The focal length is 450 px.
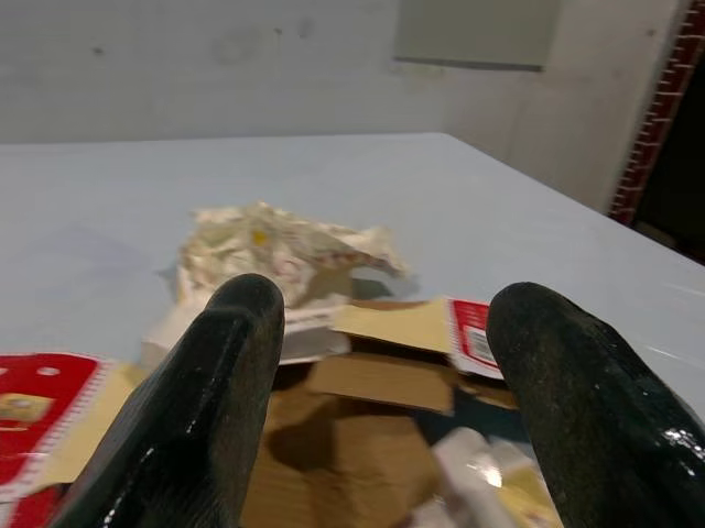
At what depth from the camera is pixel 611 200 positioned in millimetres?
991

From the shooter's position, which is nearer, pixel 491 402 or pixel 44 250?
pixel 491 402

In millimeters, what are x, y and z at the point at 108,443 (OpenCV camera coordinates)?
(-33, 24, 58)

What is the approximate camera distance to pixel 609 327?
3.01 inches

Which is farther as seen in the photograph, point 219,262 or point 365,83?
point 365,83

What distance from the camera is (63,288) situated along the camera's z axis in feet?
0.97

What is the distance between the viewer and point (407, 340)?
20.1 centimetres

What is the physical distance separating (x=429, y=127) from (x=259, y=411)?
32.13 inches

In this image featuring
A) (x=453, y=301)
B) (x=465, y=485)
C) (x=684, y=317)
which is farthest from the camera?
(x=684, y=317)

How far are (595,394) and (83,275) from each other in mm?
338

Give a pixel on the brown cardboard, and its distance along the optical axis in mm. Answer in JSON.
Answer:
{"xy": [353, 441], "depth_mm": 181}

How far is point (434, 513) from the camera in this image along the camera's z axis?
0.16 m

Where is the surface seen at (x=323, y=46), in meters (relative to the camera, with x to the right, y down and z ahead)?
(-0.063, -0.387, 0.791)

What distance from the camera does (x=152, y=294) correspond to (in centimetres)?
29.7

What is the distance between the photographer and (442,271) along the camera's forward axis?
34.8 cm

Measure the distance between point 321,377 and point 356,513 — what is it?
0.172 ft

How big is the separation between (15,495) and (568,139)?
973mm

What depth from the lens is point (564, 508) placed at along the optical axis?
0.07 meters
